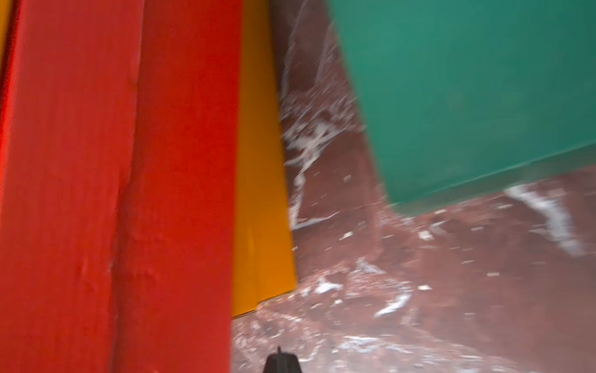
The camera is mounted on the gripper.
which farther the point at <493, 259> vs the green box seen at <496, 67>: The point at <493, 259>
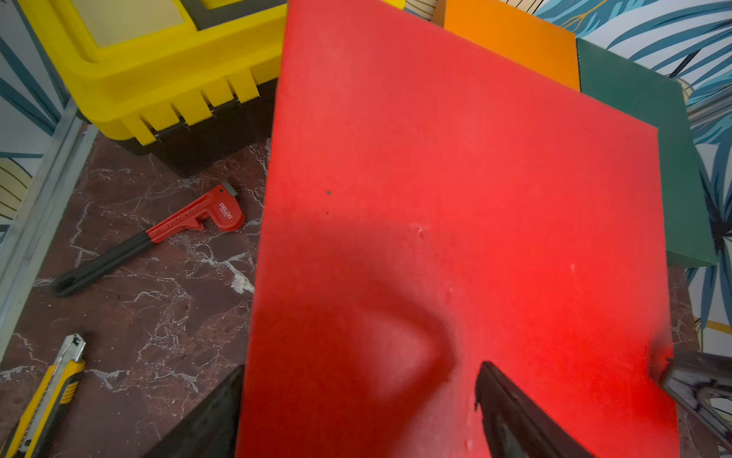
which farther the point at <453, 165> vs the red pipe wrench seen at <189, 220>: The red pipe wrench seen at <189, 220>
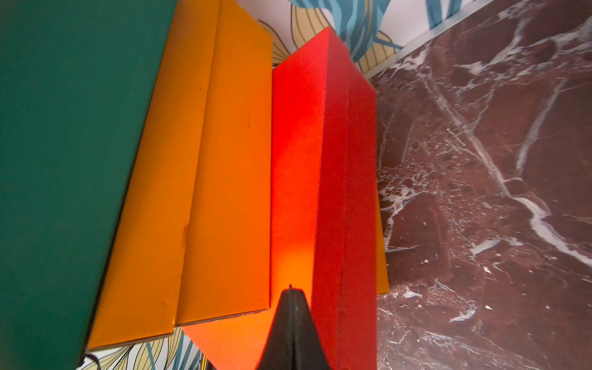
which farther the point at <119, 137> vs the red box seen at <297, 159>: The red box seen at <297, 159>
